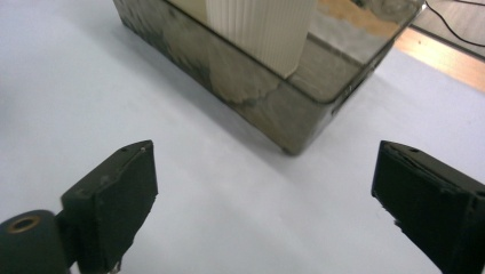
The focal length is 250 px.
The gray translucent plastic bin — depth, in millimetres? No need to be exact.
Roughly 269 millimetres
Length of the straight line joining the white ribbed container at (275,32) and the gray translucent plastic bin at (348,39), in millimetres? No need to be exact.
Roughly 120 millimetres
